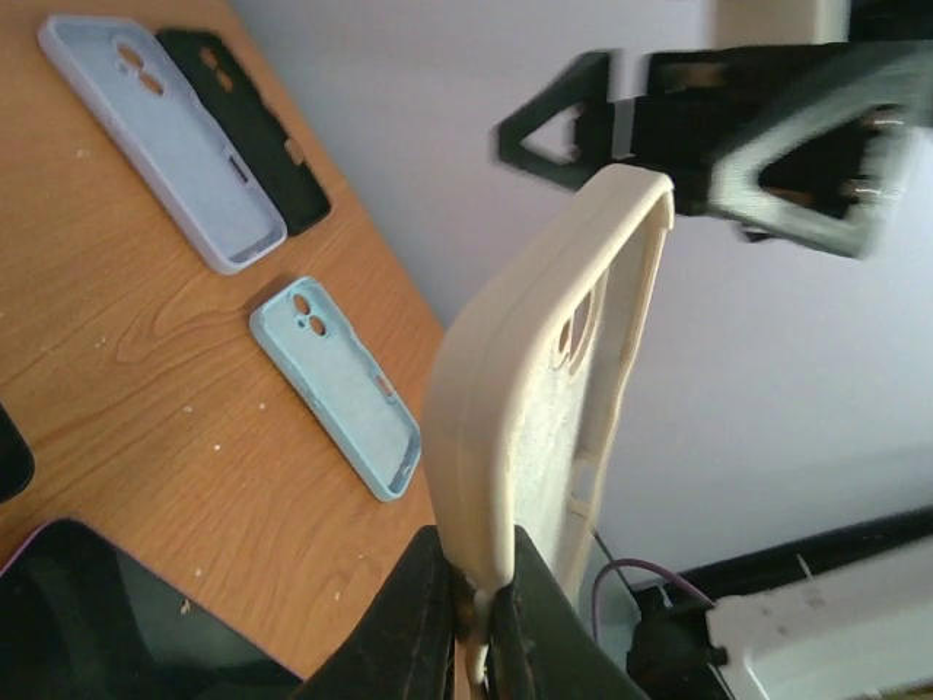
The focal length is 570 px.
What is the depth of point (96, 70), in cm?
30.1
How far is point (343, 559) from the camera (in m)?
0.322
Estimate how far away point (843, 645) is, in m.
0.320
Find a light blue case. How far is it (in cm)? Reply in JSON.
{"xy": [299, 327], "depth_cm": 36.8}
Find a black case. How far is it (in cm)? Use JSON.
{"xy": [215, 73], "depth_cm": 39.2}
